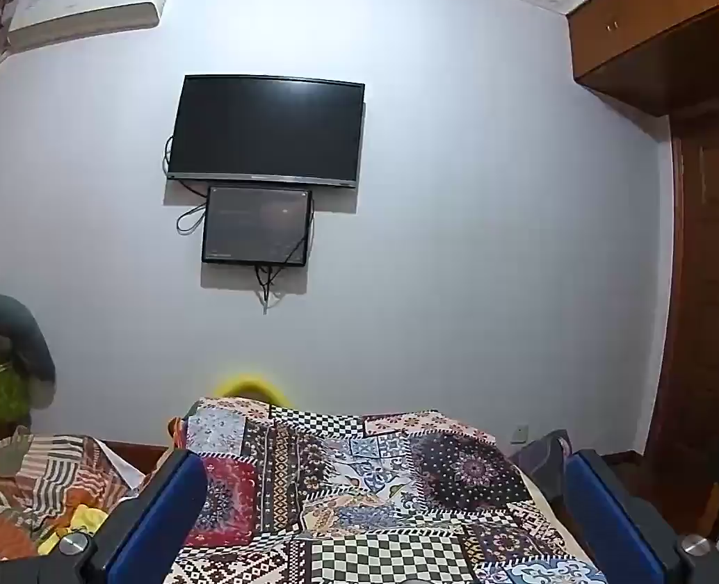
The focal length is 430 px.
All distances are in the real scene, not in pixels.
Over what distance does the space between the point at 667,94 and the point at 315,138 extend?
1.779 metres

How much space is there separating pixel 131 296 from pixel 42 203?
0.622m

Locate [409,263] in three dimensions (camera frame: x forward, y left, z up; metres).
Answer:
(1.710, -0.199, 0.114)

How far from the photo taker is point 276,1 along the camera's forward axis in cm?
156.6

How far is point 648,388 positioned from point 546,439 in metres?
0.805

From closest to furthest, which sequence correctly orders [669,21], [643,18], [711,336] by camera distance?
[669,21] < [643,18] < [711,336]

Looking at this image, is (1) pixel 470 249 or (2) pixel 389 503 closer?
(2) pixel 389 503

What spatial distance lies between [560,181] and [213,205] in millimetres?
1514

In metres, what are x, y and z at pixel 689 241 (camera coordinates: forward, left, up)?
(1.728, -1.699, 0.310)

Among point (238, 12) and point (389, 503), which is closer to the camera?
point (389, 503)

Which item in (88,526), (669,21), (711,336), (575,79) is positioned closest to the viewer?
(88,526)

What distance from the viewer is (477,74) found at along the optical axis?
1722 mm

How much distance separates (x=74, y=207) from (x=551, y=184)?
2099 mm

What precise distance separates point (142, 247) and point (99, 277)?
0.224 meters

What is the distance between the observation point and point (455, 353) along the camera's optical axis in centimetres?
176.1

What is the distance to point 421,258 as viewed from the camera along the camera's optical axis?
1.716m

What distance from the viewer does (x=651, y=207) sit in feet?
6.262

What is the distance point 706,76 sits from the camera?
1268mm

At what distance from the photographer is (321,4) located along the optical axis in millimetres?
1597

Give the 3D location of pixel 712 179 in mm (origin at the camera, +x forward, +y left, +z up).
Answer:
(1553, -1749, 624)

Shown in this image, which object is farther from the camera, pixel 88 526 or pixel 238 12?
pixel 238 12

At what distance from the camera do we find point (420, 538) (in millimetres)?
509

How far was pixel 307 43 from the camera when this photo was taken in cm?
160.1
